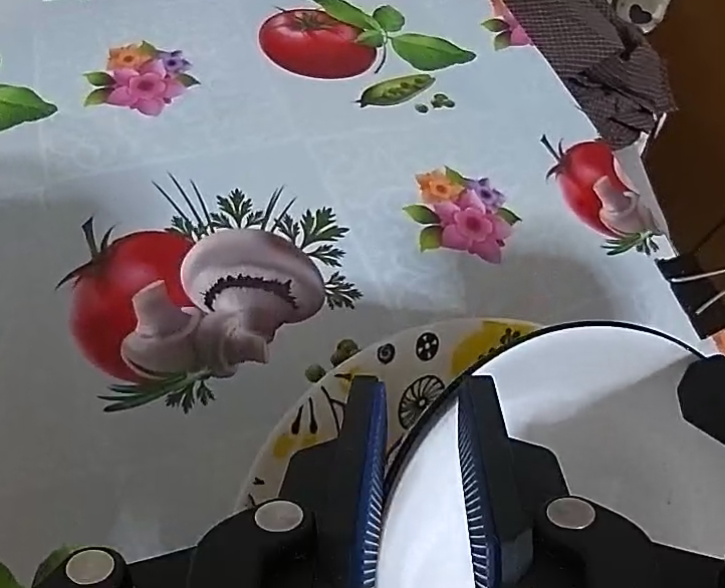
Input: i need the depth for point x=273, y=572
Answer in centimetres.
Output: Roughly 7.6 cm.
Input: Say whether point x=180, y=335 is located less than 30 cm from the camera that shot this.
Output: Yes.
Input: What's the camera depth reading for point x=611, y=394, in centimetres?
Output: Roughly 16.0 cm.
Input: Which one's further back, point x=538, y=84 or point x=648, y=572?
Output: Point x=538, y=84.
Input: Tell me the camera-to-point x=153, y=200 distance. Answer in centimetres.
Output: Roughly 25.5 cm.
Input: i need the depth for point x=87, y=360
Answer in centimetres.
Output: Roughly 21.3 cm.
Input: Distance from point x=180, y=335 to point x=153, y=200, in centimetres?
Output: Roughly 6.5 cm.
